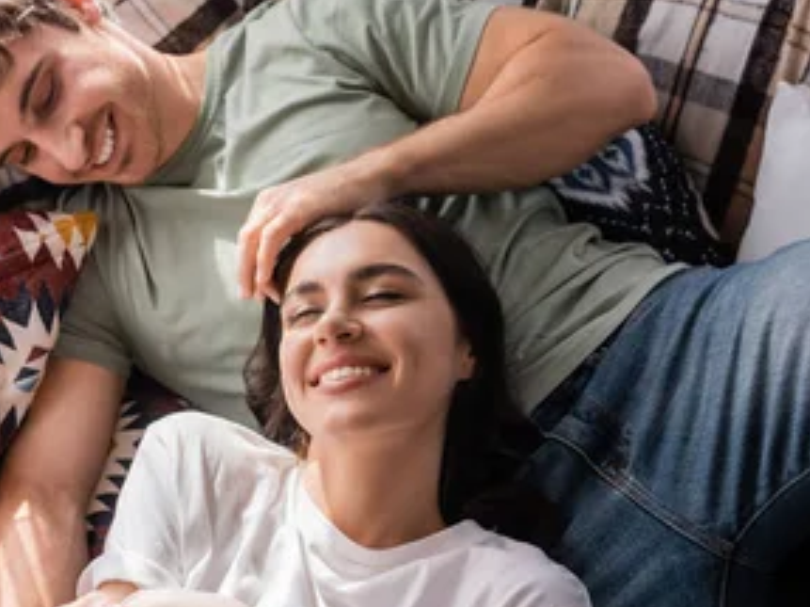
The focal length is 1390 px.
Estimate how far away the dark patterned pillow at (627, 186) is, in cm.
164.9
